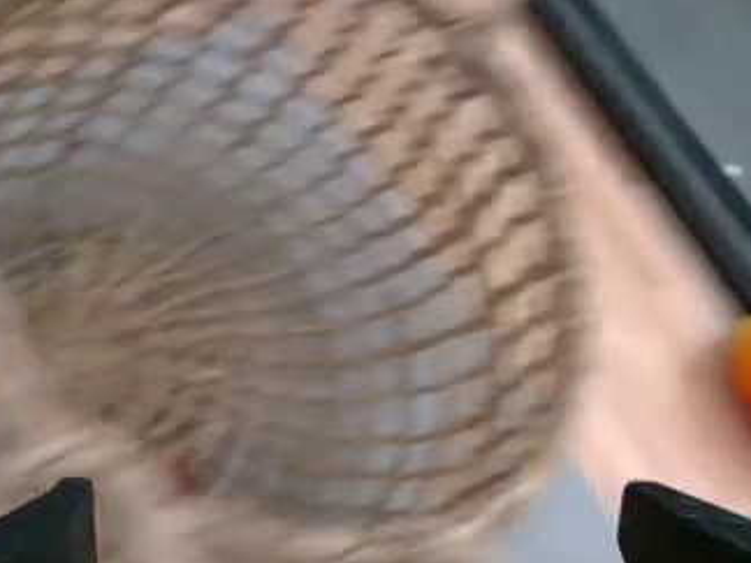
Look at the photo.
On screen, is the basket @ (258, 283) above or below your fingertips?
In the photo, the basket @ (258, 283) is above the fingertips.
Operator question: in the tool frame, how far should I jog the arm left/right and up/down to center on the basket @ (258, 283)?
The sideways and vertical offset from the gripper's axis to the basket @ (258, 283) is 3.8 cm left and 5.1 cm down.
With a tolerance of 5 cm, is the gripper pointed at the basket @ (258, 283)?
no
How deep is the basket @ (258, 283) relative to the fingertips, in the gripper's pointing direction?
Along the gripper's pointing direction, the basket @ (258, 283) lies ahead of the fingertips by 35.3 cm.
